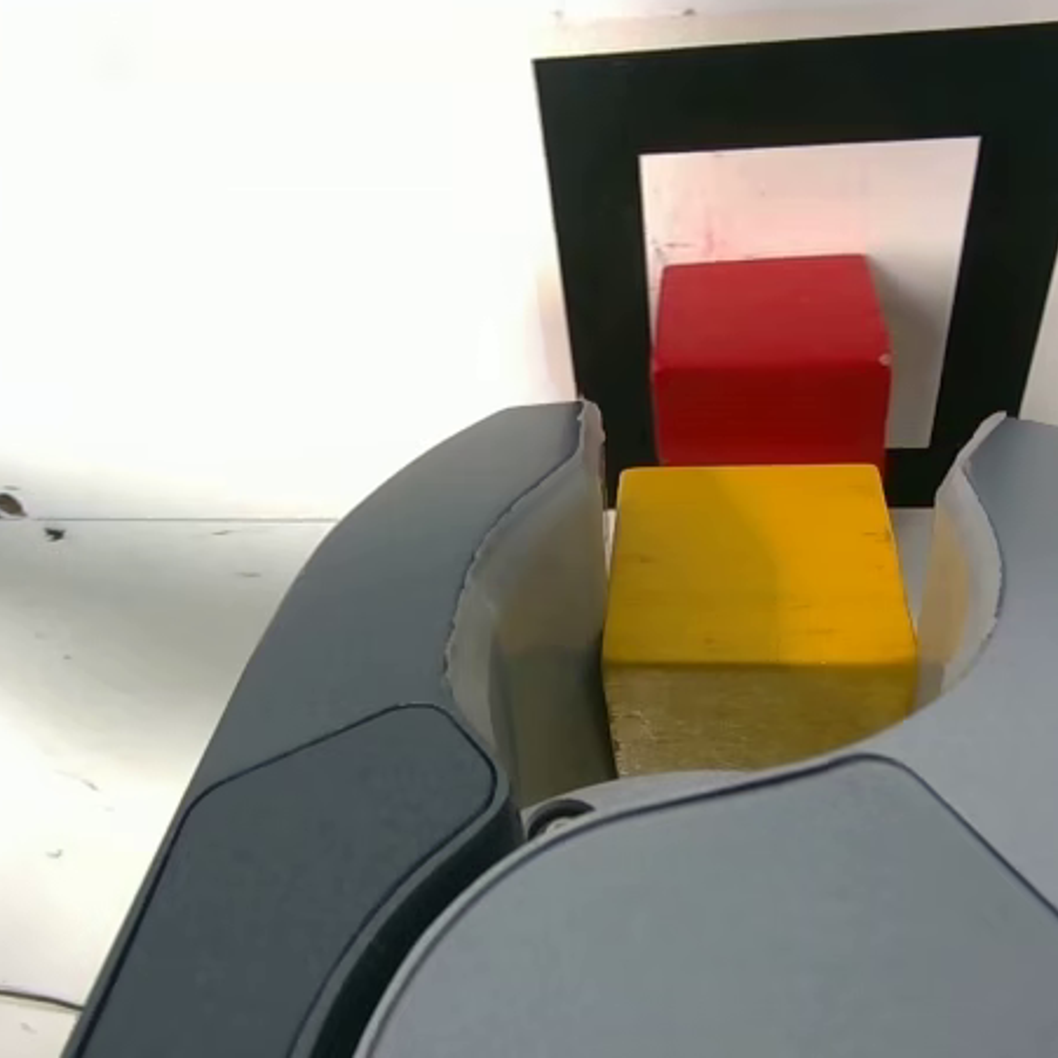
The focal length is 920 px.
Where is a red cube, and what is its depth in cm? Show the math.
Location: (770, 362)
Edges: (653, 360), (892, 360)
Apparent size = 892 - 653 = 239 px
Physical size: about 3.9 cm
Depth = focal length * physical size / apparent size = 920 * 3.9 / 239 = 15.0 cm
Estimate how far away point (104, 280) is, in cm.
20.1
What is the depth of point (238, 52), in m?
0.167
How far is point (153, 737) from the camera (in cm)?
32.2
